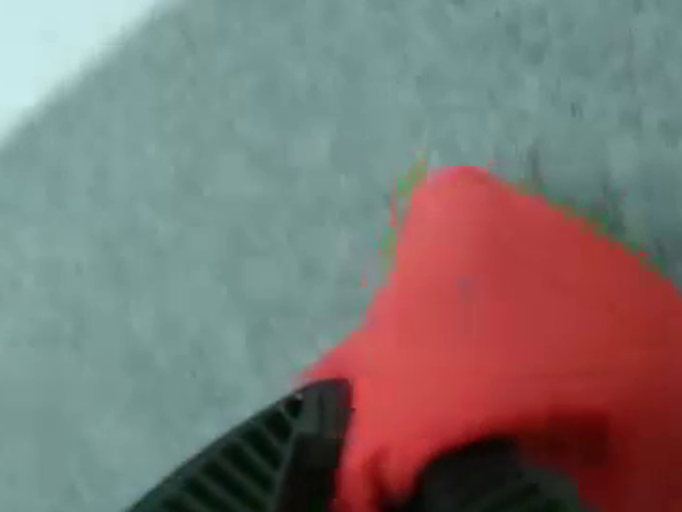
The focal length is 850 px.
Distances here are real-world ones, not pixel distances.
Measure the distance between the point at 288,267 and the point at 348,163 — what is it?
0.172 ft

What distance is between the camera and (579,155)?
12.46 inches

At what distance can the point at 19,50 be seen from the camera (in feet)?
1.538

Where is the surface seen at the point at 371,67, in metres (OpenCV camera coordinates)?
(0.014, -0.085, 0.384)

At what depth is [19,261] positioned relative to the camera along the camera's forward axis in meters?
0.411

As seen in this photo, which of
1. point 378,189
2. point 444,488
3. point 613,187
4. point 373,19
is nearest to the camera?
point 444,488

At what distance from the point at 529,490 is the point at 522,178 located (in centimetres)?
23.3

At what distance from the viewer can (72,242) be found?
0.403 metres

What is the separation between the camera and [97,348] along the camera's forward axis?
1.195ft

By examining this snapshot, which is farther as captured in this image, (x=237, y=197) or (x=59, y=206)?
(x=59, y=206)

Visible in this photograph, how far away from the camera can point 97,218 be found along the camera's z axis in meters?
0.405

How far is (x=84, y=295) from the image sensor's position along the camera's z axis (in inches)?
15.06

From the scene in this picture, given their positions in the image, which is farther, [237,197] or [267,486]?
[237,197]

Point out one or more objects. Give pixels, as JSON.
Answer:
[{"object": "red shirt", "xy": [546, 354]}]

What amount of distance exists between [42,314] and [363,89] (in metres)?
0.173

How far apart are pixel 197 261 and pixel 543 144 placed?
0.499ft

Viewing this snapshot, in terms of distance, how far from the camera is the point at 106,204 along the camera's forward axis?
16.03 inches

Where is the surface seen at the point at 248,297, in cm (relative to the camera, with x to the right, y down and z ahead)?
(-3.7, 1.7, 34.6)
